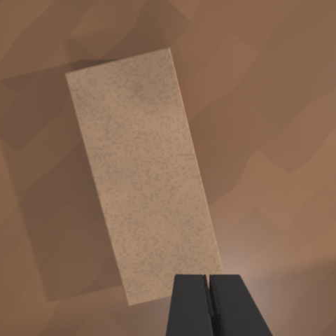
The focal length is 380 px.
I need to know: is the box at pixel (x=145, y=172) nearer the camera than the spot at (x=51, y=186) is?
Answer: Yes
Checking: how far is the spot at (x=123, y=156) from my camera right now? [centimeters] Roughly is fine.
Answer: ~22 centimeters
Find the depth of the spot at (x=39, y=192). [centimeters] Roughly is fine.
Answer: ~26 centimeters
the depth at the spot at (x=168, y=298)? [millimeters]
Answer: ~271 millimeters
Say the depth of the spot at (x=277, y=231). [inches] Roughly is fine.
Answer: ~10 inches
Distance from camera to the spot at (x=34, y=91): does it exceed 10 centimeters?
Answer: Yes
